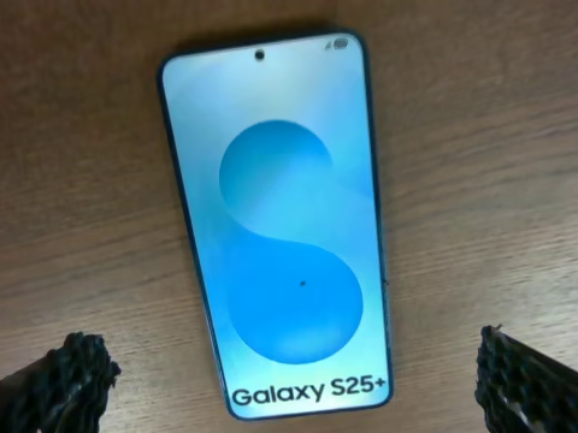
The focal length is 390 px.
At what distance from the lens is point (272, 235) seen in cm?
15.4

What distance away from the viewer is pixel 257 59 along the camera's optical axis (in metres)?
0.14

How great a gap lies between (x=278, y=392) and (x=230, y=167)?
0.330 feet

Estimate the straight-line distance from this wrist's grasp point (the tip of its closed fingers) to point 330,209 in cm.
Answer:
6.9

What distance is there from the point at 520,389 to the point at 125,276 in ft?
0.49

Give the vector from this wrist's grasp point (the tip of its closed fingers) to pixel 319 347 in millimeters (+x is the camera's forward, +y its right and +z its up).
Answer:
(71, 12, -22)

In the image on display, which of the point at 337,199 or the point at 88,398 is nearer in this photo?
the point at 88,398

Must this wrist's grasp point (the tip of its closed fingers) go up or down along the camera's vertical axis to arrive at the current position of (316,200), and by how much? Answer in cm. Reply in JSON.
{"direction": "up", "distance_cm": 4.0}

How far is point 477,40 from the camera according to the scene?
144 millimetres

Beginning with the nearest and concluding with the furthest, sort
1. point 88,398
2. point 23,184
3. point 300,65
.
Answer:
point 88,398 → point 300,65 → point 23,184

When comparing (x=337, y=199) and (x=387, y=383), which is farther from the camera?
(x=387, y=383)

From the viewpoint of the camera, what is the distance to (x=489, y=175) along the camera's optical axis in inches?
6.18

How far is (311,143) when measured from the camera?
0.477ft

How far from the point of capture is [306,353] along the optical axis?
0.17m

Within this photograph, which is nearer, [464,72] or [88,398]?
[88,398]

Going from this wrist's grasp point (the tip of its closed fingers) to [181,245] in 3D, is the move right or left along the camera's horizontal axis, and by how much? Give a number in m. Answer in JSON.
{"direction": "left", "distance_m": 0.046}

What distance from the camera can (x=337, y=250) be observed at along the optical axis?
0.510 ft

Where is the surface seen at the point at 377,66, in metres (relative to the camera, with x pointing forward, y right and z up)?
(0.147, 0.033, 0.057)

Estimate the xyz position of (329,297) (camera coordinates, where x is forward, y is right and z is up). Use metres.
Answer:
(0.161, 0.017, -0.033)

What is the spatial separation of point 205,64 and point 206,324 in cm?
10.9

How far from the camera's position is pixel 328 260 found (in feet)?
0.51

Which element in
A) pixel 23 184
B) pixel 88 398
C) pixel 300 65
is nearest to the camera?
pixel 88 398

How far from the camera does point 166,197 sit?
16.1cm

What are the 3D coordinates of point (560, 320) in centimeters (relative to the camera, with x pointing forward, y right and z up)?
(17.3, 12.3, -4.7)

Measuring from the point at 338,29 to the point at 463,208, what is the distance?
0.09 metres

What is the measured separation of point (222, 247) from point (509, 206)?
120 mm

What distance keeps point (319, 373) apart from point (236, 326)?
42 millimetres
